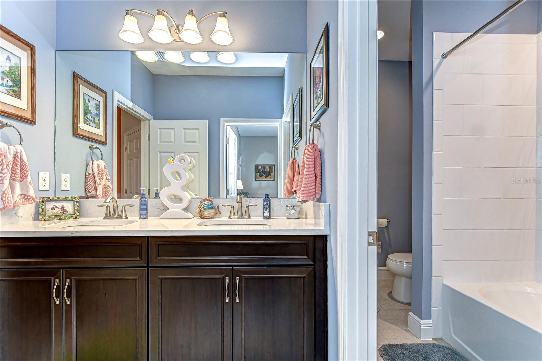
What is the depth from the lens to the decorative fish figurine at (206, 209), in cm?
182.8
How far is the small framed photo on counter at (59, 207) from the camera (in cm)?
173.0
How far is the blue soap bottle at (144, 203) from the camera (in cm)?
183.1
